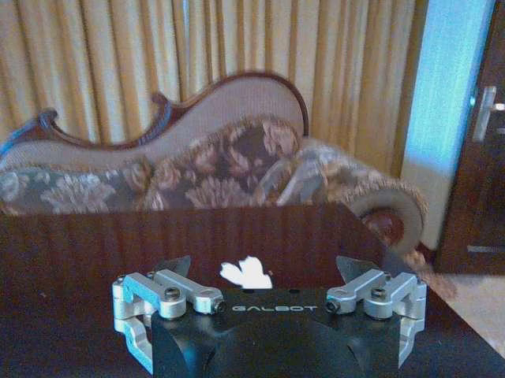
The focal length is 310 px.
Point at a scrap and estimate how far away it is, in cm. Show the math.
Position in the image: (246, 272)
Opposite edges: (220, 272), (263, 272)
Size in the image = 263 − 220 = 43 px
Actual size ≈ 5.3 cm
Depth = focal length × actual size ÷ size in the image = 310 × 5.3 ÷ 43 = 38.2 cm
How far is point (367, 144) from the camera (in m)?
2.418
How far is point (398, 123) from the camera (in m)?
2.357
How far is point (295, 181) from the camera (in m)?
1.083
